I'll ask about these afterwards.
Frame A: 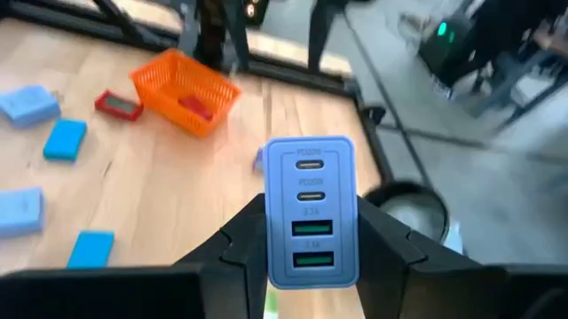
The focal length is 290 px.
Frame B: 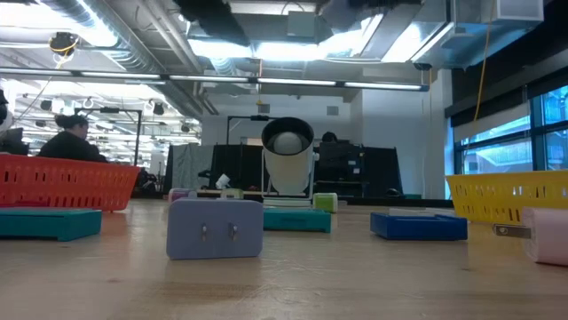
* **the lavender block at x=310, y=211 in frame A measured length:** 4.5 cm
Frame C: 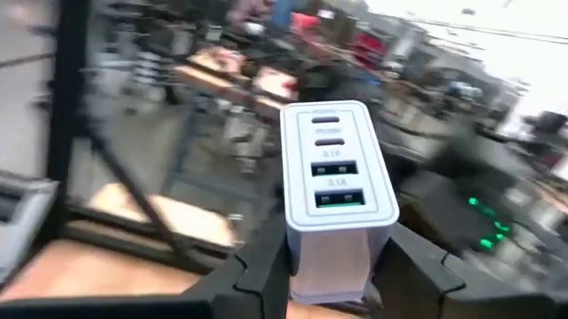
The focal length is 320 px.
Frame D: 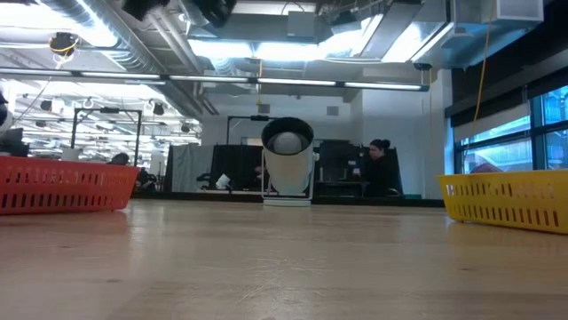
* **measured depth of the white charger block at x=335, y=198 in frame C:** 8.4 cm
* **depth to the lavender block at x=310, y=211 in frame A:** 8.6 cm
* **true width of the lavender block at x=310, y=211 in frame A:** 2.8 cm
